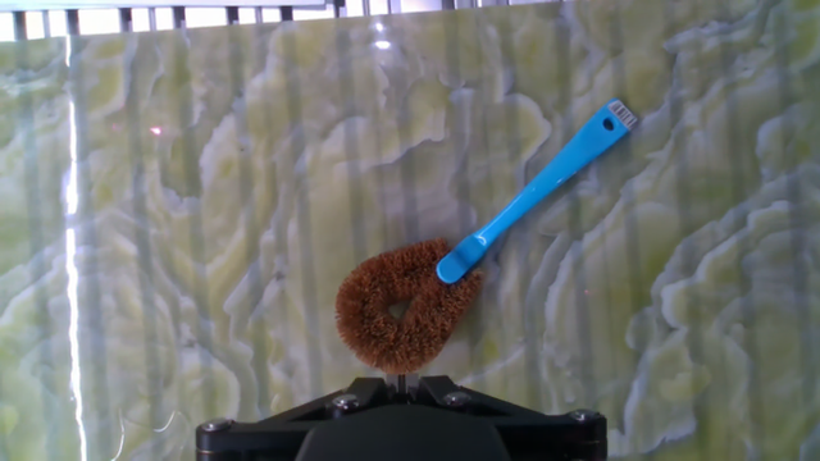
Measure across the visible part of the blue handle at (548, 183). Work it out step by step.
Physical size ≈ 13.9 cm
Edges: (487, 245), (626, 108)
Size in the image = sqrt((626 - 487)^2 + (245 - 108)^2) = 195 px
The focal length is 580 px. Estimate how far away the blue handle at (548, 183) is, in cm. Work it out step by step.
Depth = focal length * physical size / size in the image = 580 * 13.9 / 195 = 41.3 cm
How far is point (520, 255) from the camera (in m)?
0.428
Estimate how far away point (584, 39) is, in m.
0.426
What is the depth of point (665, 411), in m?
0.427
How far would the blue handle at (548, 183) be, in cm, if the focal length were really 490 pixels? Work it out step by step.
Depth = focal length * physical size / size in the image = 490 * 13.9 / 195 = 34.9 cm
